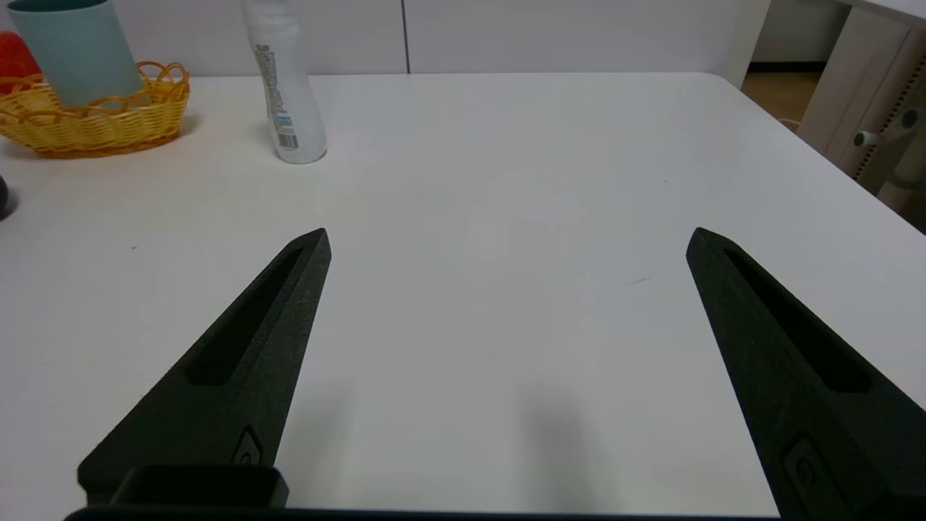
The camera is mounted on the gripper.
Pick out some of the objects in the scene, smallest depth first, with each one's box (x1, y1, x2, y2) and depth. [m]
1. white plastic bottle: [242, 0, 326, 164]; 0.393 m
2. light blue cup: [7, 0, 143, 107]; 0.416 m
3. yellow wicker basket: [0, 62, 190, 158]; 0.425 m

